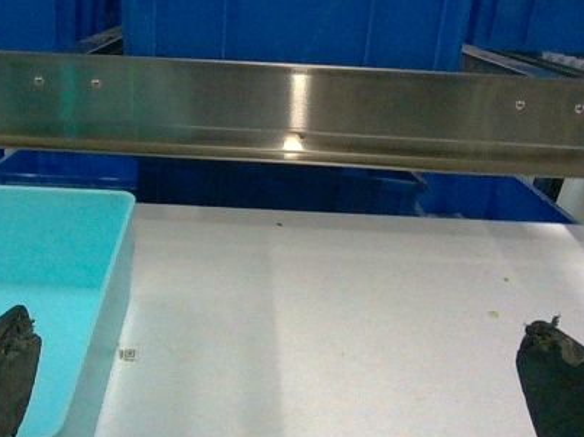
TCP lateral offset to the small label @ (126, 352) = Left by 0.091 meters.
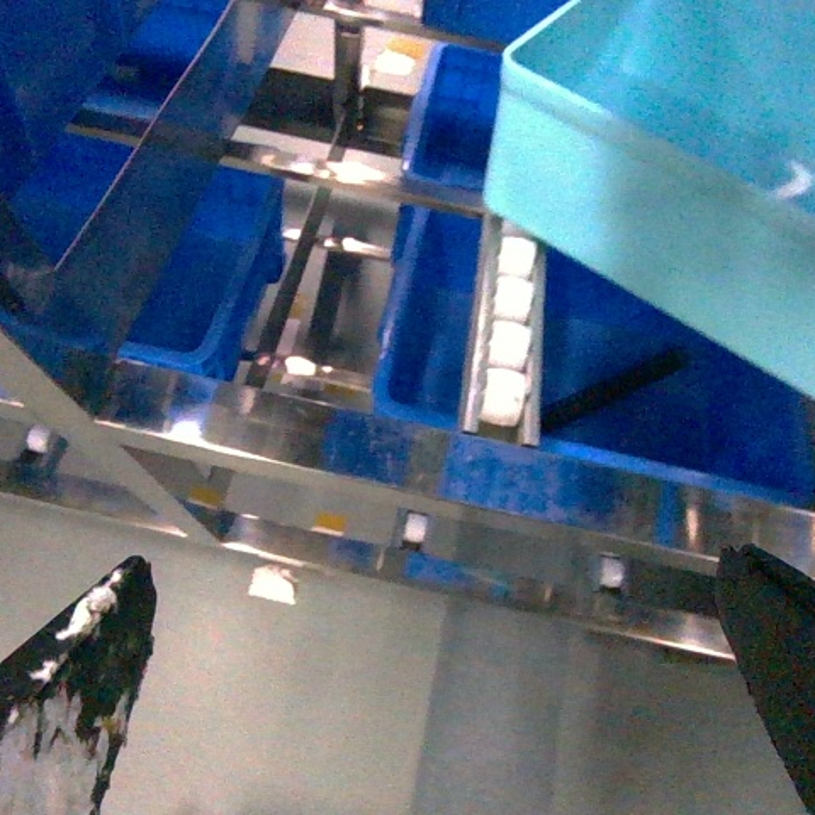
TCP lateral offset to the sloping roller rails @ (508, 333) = Right by 0.068 meters.
